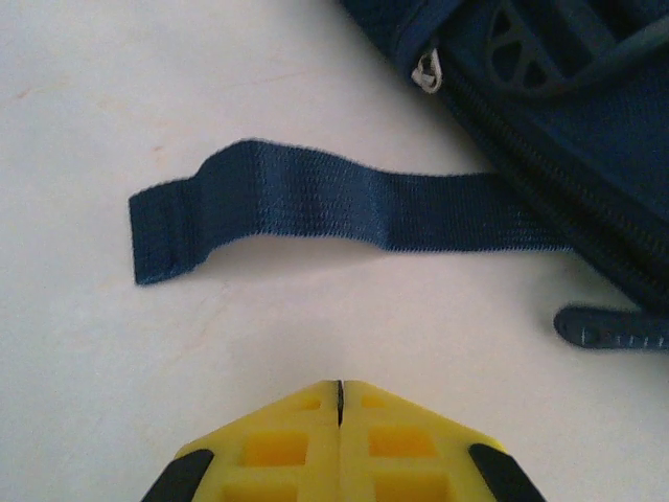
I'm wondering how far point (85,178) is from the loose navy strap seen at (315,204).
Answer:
roughly 2.7 inches
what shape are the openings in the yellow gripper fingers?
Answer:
They're mostly four-sided, roughly rectangular cutouts.
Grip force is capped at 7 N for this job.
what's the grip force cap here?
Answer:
The cap is 7 N.
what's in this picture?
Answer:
A navy strap coming off a dark zippered fabric item on a pale surface, with yellow gripper fingers in front.
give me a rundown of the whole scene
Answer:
A dark navy fabric item with zippers, probably a bag, sits at the right on a pale surface. A navy woven strap sticks out from it to the left, with a slight wave in it. Yellow gripper fingers with dark side parts show at the bottom edge.
